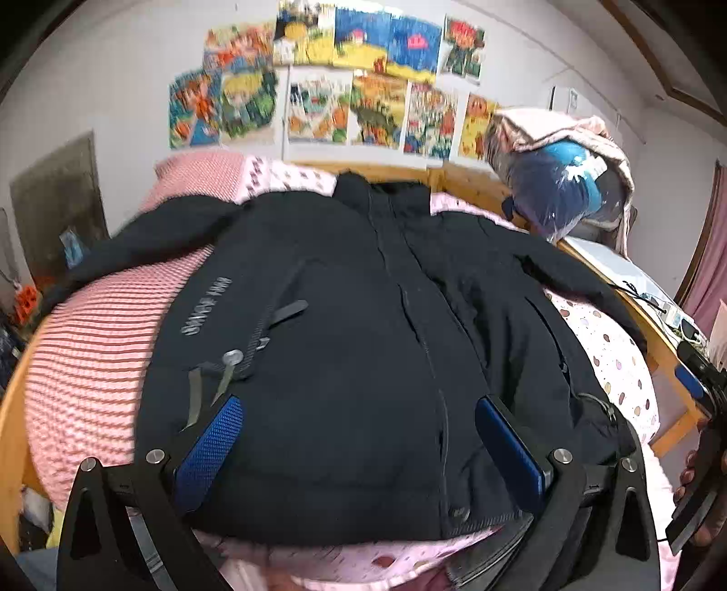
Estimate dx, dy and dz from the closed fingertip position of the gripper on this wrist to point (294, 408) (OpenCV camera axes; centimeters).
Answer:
(-3.5, 1.6, 1.4)

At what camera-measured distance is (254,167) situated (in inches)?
22.77

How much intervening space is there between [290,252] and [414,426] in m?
0.185

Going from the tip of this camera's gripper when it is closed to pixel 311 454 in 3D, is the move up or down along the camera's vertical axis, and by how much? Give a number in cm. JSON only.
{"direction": "down", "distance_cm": 3.7}

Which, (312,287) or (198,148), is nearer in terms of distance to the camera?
(312,287)

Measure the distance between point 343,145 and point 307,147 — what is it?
0.509 feet

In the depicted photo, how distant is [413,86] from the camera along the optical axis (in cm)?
92.9

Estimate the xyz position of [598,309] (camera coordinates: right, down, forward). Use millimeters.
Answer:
(431, -10, 369)

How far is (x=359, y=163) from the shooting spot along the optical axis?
110.6 centimetres

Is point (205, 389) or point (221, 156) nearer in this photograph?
point (205, 389)

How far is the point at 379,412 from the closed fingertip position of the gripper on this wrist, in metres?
0.038

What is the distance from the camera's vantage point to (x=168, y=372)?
0.123 metres

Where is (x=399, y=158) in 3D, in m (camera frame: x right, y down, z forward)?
(0.189, -0.727, 1.158)

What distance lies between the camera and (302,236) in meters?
0.373

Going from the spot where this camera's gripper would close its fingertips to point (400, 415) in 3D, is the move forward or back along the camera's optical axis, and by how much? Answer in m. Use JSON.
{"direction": "forward", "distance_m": 0.032}

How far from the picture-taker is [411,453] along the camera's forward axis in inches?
6.07

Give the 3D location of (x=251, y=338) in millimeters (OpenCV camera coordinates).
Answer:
(-63, 14, 157)

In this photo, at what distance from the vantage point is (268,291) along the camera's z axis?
0.190 meters

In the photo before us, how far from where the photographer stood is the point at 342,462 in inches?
5.27

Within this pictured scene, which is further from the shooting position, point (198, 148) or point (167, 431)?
point (198, 148)

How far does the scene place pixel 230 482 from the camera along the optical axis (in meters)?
0.107

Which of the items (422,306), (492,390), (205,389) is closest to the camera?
(205,389)

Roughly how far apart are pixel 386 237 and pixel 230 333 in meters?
0.401

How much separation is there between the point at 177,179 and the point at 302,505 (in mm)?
639

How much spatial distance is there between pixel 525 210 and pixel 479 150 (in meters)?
0.795

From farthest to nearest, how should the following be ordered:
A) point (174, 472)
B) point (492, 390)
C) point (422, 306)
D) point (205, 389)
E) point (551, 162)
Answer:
point (551, 162), point (422, 306), point (492, 390), point (205, 389), point (174, 472)

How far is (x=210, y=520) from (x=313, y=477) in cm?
5.9
